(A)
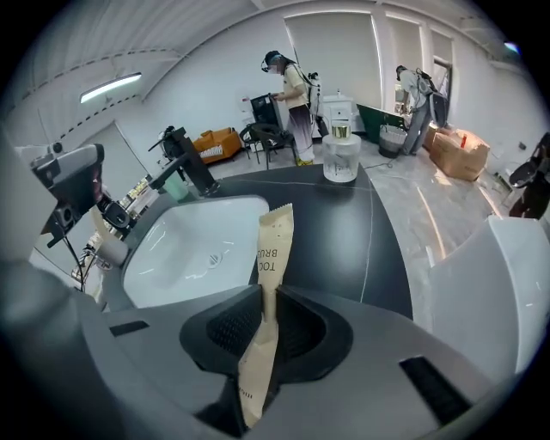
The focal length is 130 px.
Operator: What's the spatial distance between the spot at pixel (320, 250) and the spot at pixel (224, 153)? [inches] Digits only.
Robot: 115.6
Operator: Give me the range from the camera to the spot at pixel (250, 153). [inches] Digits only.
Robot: 104.5
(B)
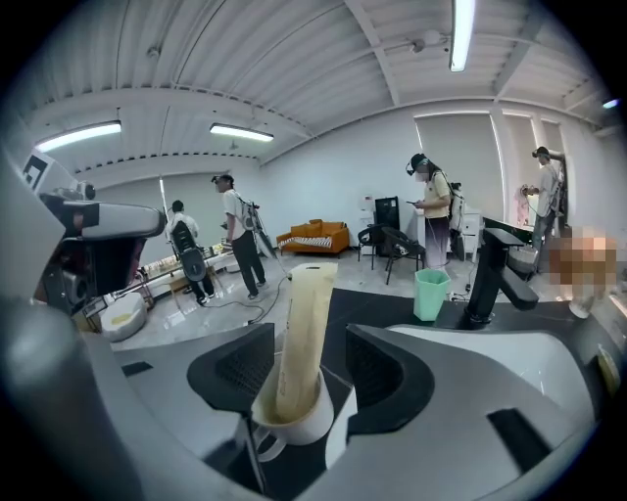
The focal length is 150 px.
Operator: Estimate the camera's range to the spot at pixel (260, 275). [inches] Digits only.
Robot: 82.2
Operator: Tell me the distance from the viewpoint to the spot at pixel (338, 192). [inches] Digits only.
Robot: 117.1
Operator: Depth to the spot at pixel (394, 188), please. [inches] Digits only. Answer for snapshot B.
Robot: 93.3
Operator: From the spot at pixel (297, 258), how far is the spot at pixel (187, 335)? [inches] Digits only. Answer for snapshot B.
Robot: 95.7
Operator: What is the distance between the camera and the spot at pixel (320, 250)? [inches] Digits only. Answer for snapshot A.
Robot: 6.2
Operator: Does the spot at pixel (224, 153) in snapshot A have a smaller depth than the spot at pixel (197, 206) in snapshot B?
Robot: yes
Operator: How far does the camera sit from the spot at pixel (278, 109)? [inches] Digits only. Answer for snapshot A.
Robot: 79.0
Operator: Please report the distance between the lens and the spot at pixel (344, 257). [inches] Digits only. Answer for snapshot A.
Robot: 5.6
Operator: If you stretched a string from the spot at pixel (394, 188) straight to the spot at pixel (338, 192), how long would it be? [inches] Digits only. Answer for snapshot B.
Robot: 44.1
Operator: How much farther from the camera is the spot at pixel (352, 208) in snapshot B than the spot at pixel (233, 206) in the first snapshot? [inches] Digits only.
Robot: 104.4
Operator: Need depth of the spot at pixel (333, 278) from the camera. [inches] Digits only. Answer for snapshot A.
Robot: 5.2
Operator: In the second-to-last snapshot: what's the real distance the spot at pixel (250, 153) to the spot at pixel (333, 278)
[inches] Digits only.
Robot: 119.0
